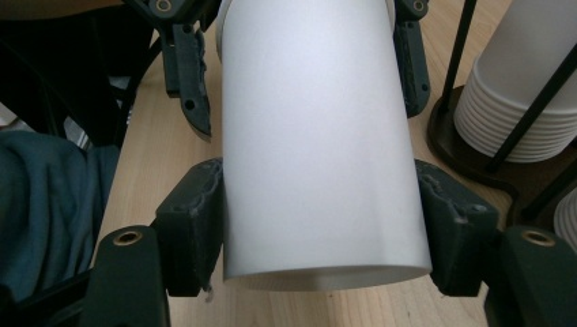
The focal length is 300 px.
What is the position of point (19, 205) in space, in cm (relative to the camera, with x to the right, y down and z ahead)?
(-22.2, 3.5, 24.3)

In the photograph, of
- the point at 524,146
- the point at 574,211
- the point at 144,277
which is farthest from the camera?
the point at 524,146

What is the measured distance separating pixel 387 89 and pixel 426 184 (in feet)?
0.085

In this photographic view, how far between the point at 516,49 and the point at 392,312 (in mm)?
169

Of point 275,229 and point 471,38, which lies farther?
point 471,38

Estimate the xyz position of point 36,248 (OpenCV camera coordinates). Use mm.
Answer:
(-187, 63, 218)

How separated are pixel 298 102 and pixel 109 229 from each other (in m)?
0.245

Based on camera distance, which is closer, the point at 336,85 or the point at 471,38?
the point at 336,85

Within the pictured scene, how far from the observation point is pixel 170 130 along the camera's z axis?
0.309 m

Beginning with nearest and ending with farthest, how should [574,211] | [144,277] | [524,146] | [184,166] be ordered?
[144,277] < [574,211] < [524,146] < [184,166]

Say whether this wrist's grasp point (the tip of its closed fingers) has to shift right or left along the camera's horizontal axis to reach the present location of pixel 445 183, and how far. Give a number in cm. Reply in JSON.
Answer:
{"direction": "right", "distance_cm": 3.0}

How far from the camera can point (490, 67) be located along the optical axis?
0.609 feet

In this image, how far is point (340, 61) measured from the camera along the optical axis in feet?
0.231

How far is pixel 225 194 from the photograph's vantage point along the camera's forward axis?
7.5 centimetres

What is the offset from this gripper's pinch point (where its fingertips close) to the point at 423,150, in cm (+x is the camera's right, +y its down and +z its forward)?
(10.3, -1.7, 13.0)

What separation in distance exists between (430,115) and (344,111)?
0.216 m

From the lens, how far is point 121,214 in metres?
0.254

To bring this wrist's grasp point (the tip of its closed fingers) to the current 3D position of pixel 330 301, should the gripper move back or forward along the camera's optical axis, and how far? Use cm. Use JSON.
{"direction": "forward", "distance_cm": 7.4}

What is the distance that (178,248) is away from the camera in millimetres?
63

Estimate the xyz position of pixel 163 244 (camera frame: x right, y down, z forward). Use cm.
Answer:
(-2.7, 1.7, 6.3)

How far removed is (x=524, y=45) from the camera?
16.2cm

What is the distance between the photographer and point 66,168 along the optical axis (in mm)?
295

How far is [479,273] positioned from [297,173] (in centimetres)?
4.6

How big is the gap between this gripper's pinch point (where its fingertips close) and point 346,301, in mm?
112

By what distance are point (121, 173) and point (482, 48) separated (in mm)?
385

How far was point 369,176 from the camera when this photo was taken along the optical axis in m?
0.063

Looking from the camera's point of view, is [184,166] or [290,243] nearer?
[290,243]
